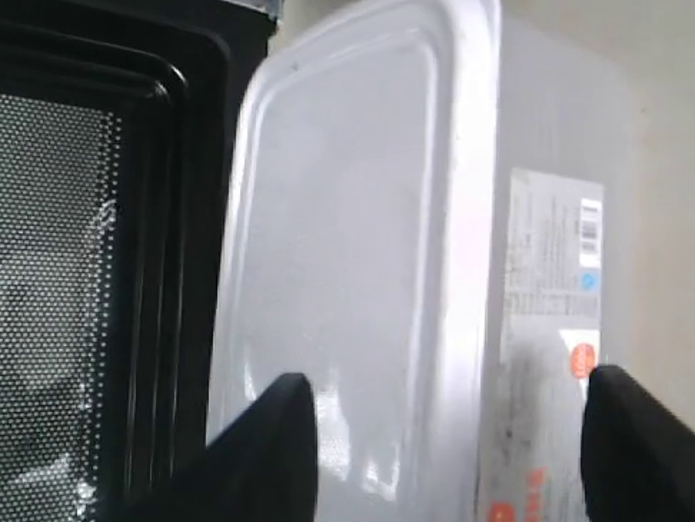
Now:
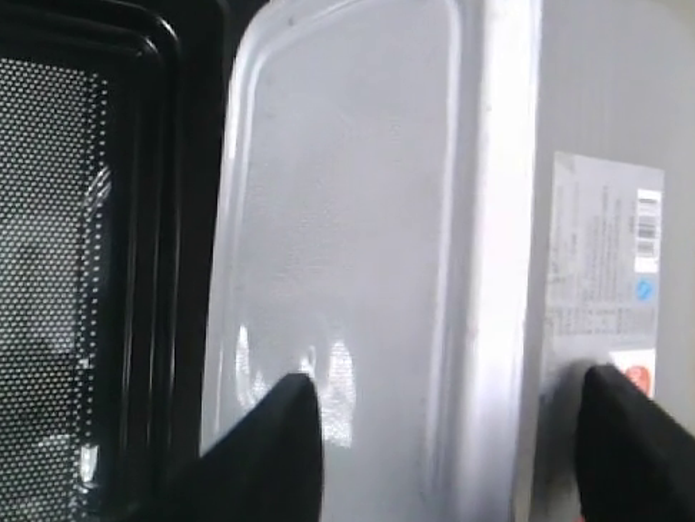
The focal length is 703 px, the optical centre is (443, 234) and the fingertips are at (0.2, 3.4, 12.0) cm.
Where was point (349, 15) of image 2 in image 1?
[345, 61]
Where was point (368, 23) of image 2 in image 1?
[359, 68]
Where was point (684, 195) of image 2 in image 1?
[622, 205]
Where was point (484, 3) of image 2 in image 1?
[454, 54]
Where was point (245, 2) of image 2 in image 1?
[246, 51]
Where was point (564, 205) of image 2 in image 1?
[519, 211]
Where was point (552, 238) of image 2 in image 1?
[509, 237]
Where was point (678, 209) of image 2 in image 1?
[617, 216]
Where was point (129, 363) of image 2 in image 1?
[134, 401]
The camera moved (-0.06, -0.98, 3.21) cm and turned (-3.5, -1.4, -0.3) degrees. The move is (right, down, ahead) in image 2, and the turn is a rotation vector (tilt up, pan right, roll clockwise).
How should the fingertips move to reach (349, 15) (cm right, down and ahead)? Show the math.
Same point in image 1: (345, 61)
Lens distortion: small
Corrected for the turn = (345, 61) rotated by (3.5, 1.4, 0.3) degrees = (362, 15)
Disparity in x = 362 - 349 = 13 px
Pixels from centre = 362 - 443 = -81 px
Depth = (focal length * move right - pixels from centre * move ahead) / disparity = (703 * (-0.06) - (-81) * 3.21) / 13 = (-42.18 - (-260.01)) / 13 = 217.83 / 13 = 16.8 cm
Right of the camera = (x - centre x) * depth / focal length = (349 - 443) * 16.8 / 703 = -2.2 cm
Down from the camera = (y - centre y) * depth / focal length = (15 - 234) * 16.8 / 703 = -5.2 cm
Offset = (right, down, depth) - fingertips = (-2.2, -5.2, 16.8) - (0.2, 3.4, 12.0) = (-2.4, -8.6, 4.8) cm
Between the fingers? no
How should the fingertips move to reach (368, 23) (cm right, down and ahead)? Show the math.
Same point in image 1: (359, 68)
Lens distortion: small
Corrected for the turn = (359, 68) rotated by (3.5, 1.4, 0.3) degrees = (376, 22)
Disparity in x = 376 - 368 = 8 px, too small to triangulate
Depth by eye ~ 15.6 cm
Right of the camera = (x - centre x) * depth / focal length = (368 - 443) * 15.6 / 703 = -1.7 cm
Down from the camera = (y - centre y) * depth / focal length = (23 - 234) * 15.6 / 703 = -4.7 cm
Offset = (right, down, depth) - fingertips = (-1.7, -4.7, 15.6) - (0.2, 3.4, 12.0) = (-1.9, -8.1, 3.6) cm
Between the fingers? no
